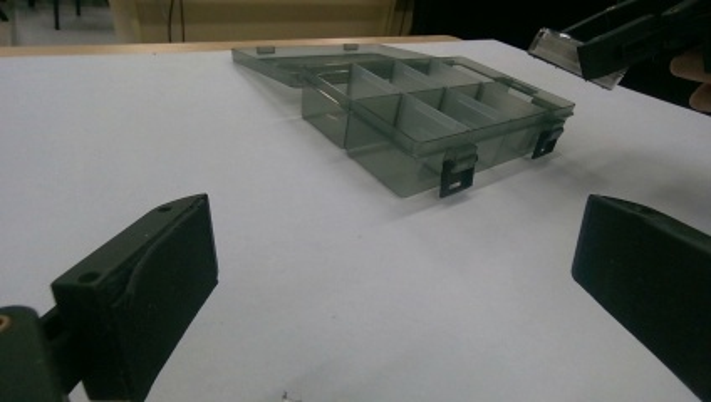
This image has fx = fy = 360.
How far back from point column 656, row 218 is point column 503, row 265 along the optical axis?
0.123 metres

what depth is point column 173, row 225 at
0.076 metres

Depth check: is point column 332, row 74 in front of point column 554, row 384 from the camera's point of view? True or false?
false

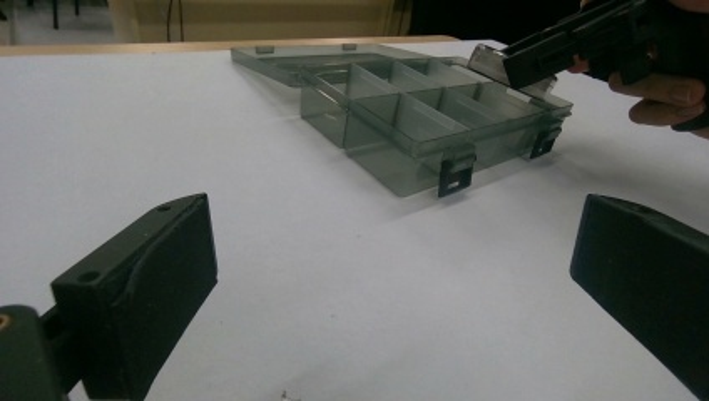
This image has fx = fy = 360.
How far back from point column 248, row 288 is point column 657, row 204 along the optical axis?
0.116 metres

what depth is point column 52, row 84 at
0.278 metres

Depth check: is point column 591, row 134 in front of point column 480, row 121 from the camera's point of view? True or false?
false

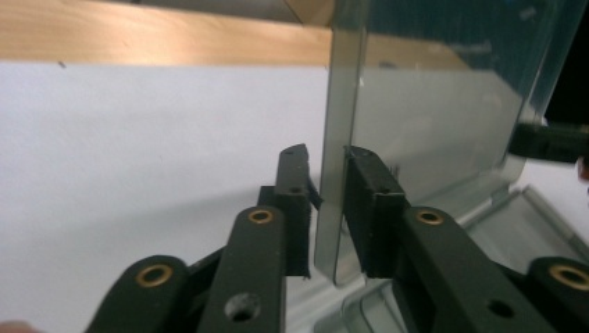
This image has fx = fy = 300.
How far back from point column 156, row 124 is point column 272, row 132 along the optical axis?
0.035 metres

what depth is point column 77, row 101 at
0.156 metres

Depth check: is point column 560, row 178 in front of point column 322, row 115 from the camera's point of view? True or false?
false

